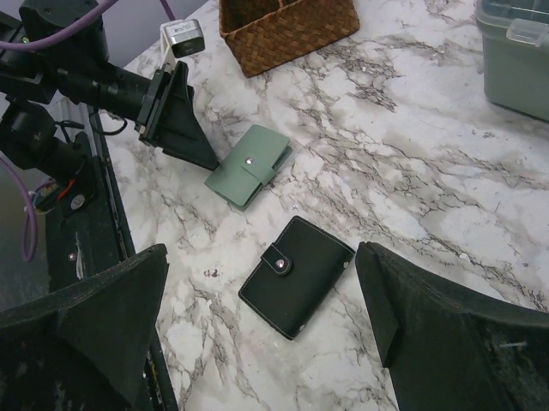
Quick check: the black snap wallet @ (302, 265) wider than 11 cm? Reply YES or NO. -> NO.
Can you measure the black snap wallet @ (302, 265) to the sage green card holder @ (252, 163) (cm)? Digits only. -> 15.4
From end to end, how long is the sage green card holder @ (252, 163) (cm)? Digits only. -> 10.7
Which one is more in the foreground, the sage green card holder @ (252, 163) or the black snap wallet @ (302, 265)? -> black snap wallet
